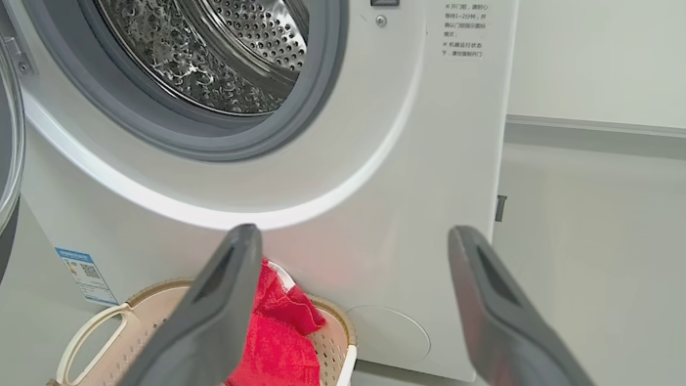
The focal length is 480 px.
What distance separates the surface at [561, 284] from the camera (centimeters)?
68
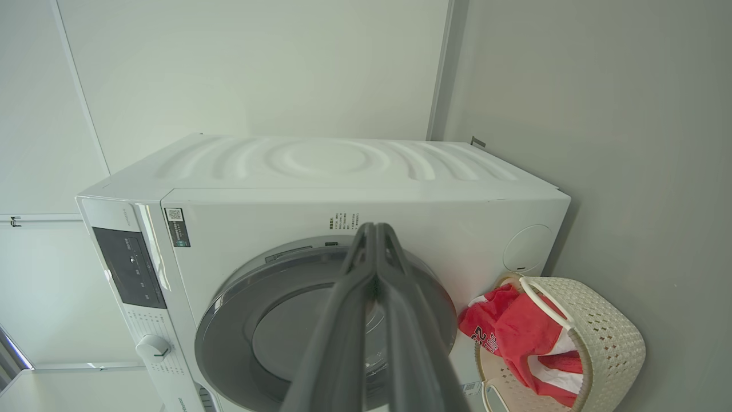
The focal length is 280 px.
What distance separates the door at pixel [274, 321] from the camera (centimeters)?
44
